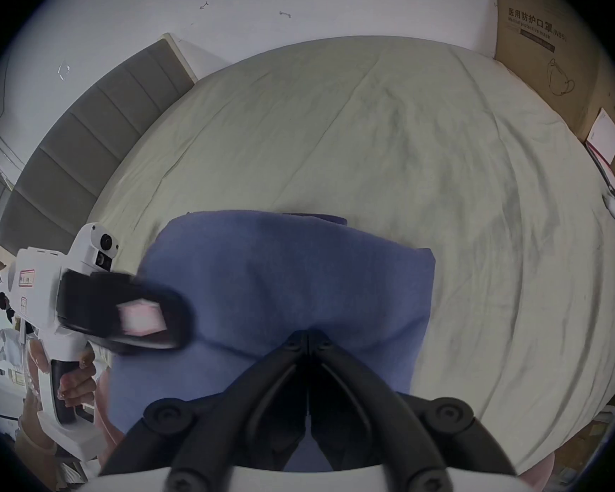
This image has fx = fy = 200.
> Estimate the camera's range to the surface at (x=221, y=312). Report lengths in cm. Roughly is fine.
12
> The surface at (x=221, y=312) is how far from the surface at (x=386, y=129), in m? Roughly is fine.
0.24
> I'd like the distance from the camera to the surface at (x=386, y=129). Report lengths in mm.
192
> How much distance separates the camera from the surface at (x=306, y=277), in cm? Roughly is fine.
12
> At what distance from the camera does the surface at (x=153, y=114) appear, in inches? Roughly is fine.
23
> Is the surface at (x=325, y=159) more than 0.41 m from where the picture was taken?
no
